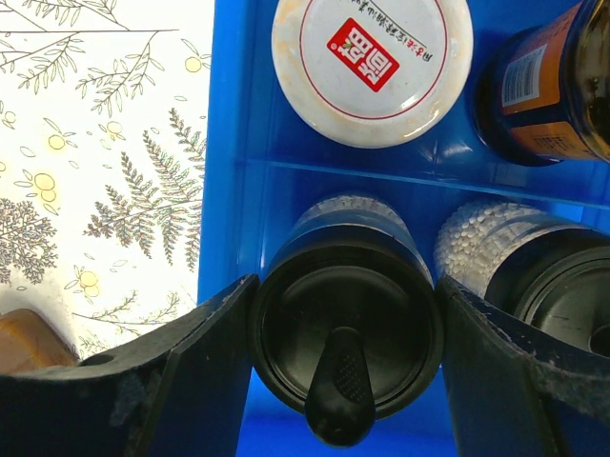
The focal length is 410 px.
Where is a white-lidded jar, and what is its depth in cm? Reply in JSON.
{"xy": [372, 57], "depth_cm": 12.3}
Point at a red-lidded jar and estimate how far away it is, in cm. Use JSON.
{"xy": [608, 86], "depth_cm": 10.1}
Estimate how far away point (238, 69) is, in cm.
13.9
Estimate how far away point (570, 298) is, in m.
0.12
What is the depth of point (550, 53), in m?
0.13
